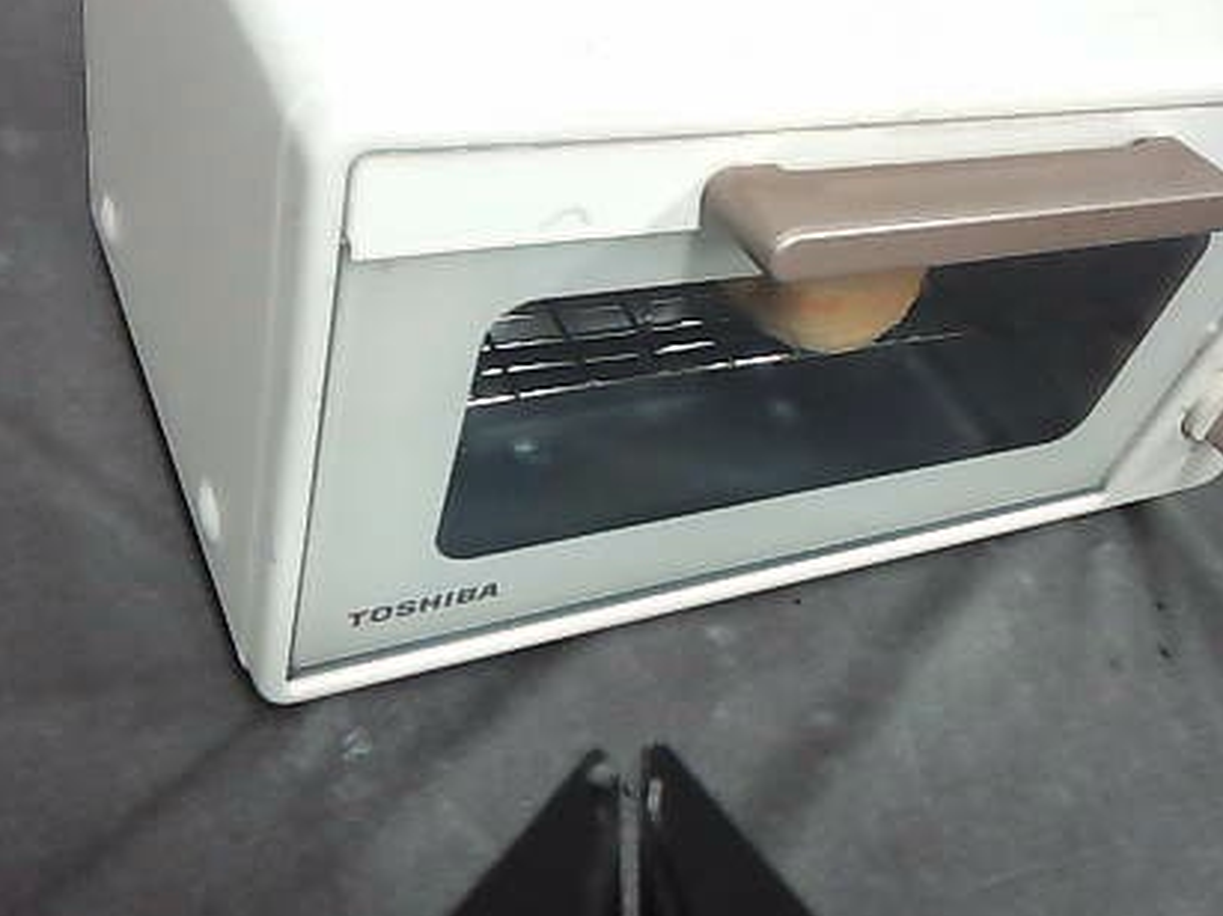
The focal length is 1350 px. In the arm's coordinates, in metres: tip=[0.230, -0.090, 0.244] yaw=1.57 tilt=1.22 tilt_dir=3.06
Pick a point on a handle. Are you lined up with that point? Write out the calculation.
Handle: pixel (977, 209)
Where the gripper would land, going straight down: below the picture
Error right in the picture ~ 0.079 m
Error up in the picture ~ 0.167 m
Picture right, in the arm's axes = (cos(yaw), sin(yaw)) = (cos(1.57), sin(1.57)) = (0.001, 1.000)
Picture up, in the arm's axes = (-sin(yaw), cos(yaw)) = (-1.000, 0.001)
Move = error right * picture right + error up * picture up = 0.079 * (0.001, 1.000) + 0.167 * (-1.000, 0.001) = (-0.167, 0.079) m
Goal = tip + move = (0.230, -0.090) + (-0.167, 0.079) = (0.063, -0.011) m
Length of the move = sqrt((-0.167)**2 + 0.079**2) = 0.185 m
Lined up (within 0.02 m)? 0.185 >= 0.02, so no
